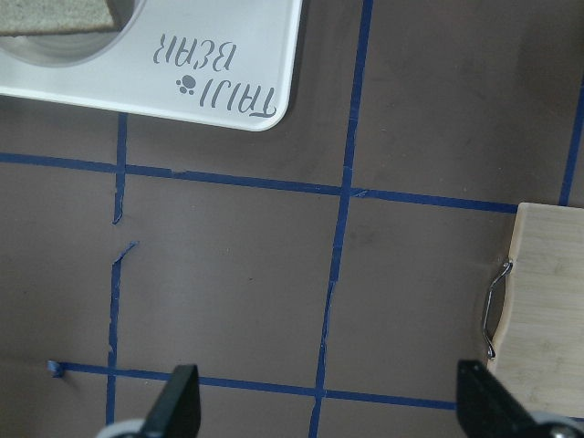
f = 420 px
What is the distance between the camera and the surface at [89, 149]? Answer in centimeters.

about 45.4 cm

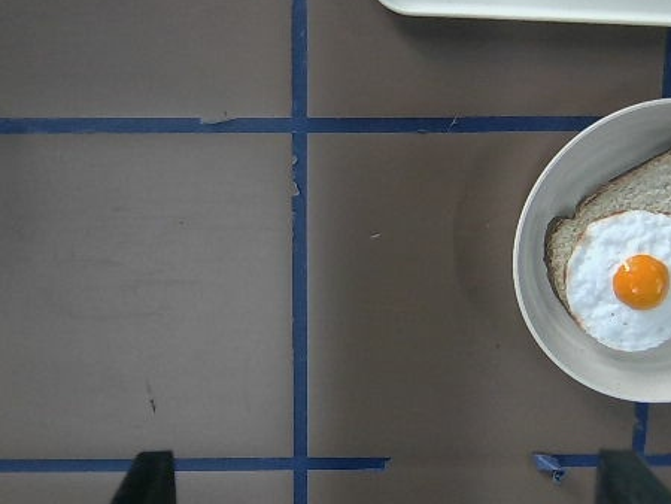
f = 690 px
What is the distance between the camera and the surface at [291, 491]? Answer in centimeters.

about 50.2 cm

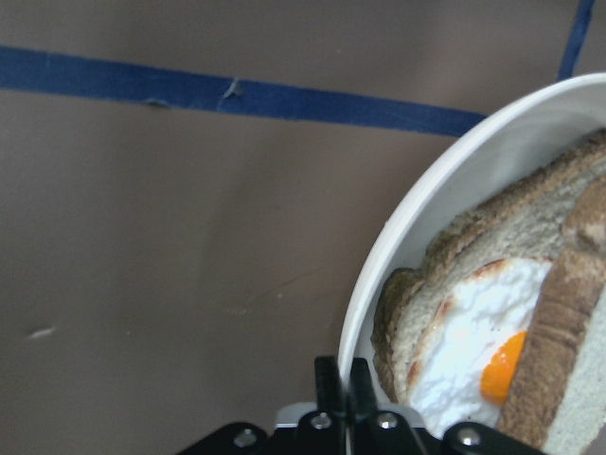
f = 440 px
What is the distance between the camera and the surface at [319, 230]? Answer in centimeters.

about 17.4 cm

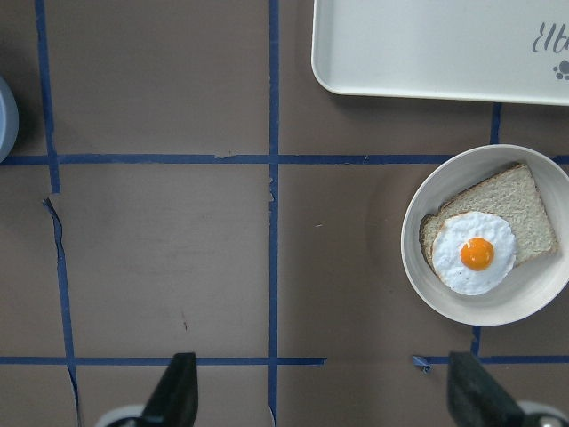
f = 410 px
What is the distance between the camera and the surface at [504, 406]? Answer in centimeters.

about 11.0 cm

